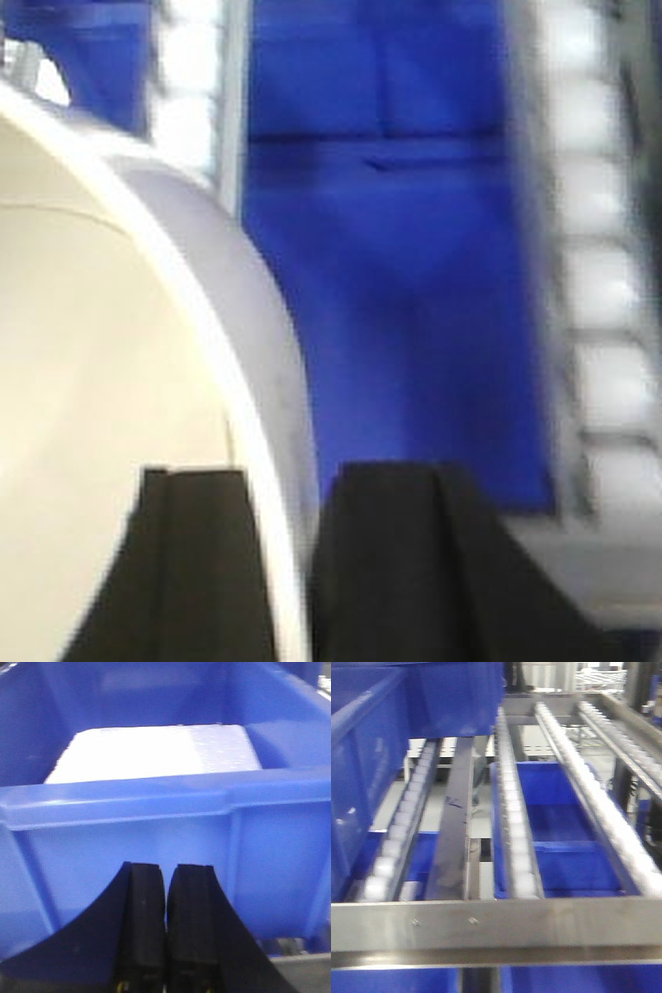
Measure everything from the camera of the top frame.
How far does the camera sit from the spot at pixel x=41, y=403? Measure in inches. Around 7 inches.
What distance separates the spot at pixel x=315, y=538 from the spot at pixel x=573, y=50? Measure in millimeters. Around 372 millimeters.
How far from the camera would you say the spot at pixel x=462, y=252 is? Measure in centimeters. Around 88 centimeters.
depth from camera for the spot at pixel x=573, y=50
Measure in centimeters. Around 44 centimeters.
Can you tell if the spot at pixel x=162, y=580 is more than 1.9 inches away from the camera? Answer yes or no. Yes.
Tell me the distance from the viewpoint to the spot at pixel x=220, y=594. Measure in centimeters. Around 9 centimeters.
